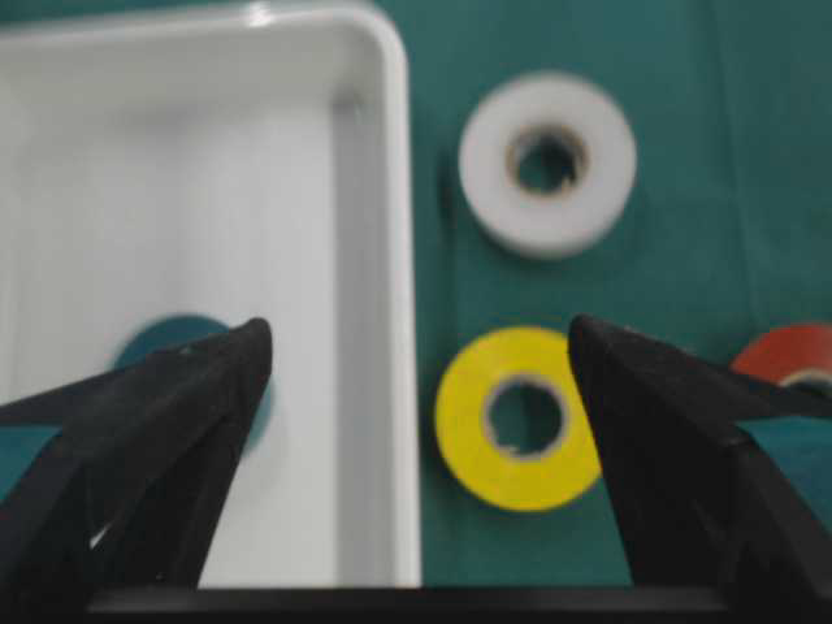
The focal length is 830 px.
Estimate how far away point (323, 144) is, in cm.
40.5
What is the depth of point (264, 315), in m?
0.390
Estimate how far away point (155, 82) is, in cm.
40.3
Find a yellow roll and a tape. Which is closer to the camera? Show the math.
Yellow roll: at (538, 481), depth ≈ 33.9 cm
Tape: at (555, 109), depth ≈ 37.4 cm
Depths: 33.9 < 37.4
Closer: yellow roll
